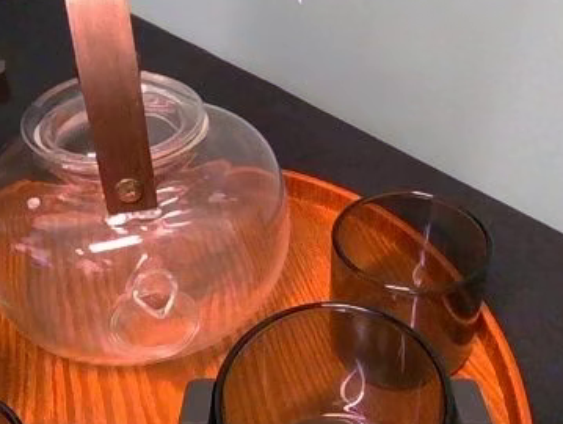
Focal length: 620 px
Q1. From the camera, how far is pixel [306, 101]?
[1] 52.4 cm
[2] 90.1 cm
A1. 1

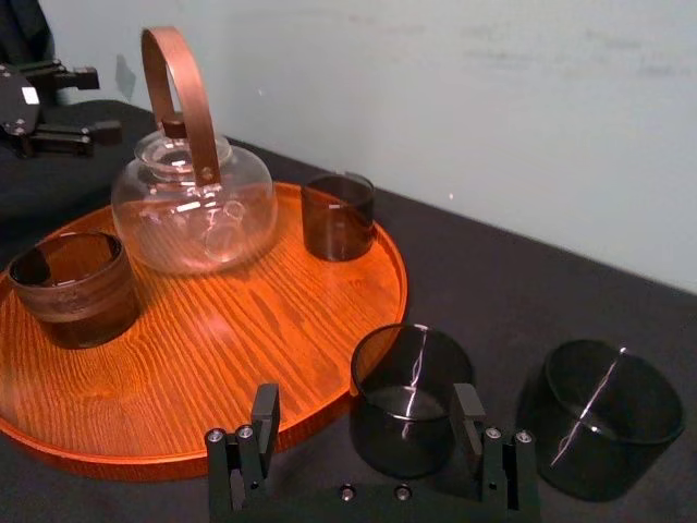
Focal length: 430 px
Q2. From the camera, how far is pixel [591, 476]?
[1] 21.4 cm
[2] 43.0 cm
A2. 1

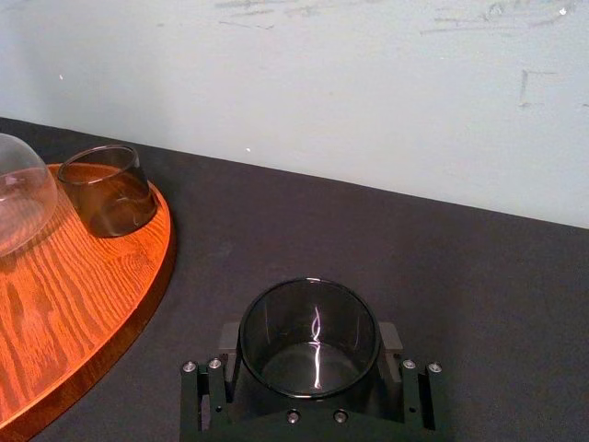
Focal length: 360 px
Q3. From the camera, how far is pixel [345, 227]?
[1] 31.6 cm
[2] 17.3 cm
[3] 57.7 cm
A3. 1

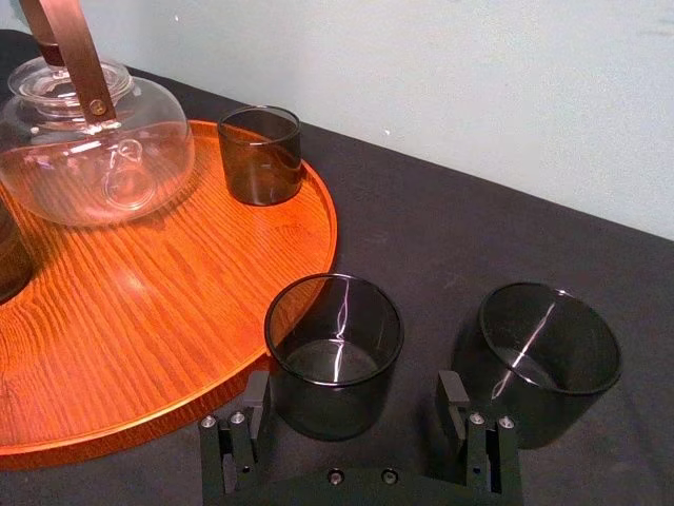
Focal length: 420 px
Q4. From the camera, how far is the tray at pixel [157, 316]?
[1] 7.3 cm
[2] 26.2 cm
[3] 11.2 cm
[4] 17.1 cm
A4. 2

